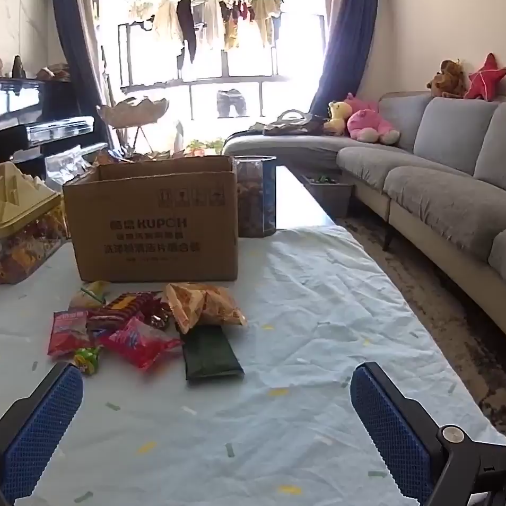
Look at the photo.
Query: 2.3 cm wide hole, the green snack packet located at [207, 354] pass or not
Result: nope
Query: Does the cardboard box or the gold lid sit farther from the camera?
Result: the gold lid
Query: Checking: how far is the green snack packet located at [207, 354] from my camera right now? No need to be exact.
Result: approximately 30 cm
